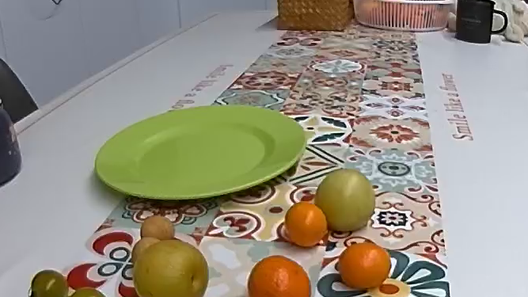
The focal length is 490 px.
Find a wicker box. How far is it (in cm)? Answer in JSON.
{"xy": [320, 5], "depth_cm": 105.5}
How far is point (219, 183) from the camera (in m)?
0.438
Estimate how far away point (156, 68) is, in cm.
85.5
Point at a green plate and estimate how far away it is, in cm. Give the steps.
Location: (192, 151)
Opposite edges: (95, 163), (305, 141)
Size in the image = sqrt((305 - 95)**2 + (163 - 141)**2) = 211 px
True size ~ 21.9 cm
Depth = focal length * true size / size in the image = 490 * 21.9 / 211 = 50.9 cm
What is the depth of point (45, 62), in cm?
131.5
